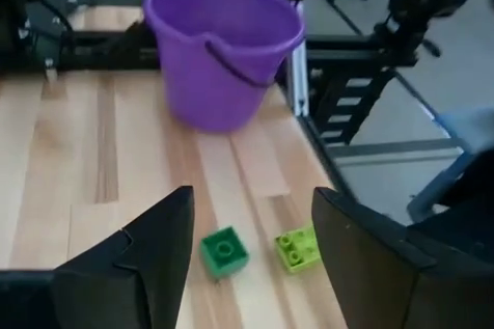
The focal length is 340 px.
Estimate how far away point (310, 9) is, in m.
2.721
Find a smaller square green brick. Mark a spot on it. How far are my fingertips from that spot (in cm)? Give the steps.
Where the fingertips would meet: pixel (257, 204), depth ≈ 11.0 cm
Smaller square green brick: pixel (225, 255), depth ≈ 28.3 cm
Ahead = object depth - fingertip depth = 28.3 - 11.0 = 17.3 cm
Right of the fingertips ≈ -1.1 cm
Down from the fingertips ≈ 7.4 cm
Straight-line distance = sqrt(ahead^2 + right^2 + down^2) = sqrt(17.3^2 + (-1.1)^2 + 7.4^2) = 18.8 cm
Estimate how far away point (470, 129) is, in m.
0.600
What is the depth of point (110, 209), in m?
0.320
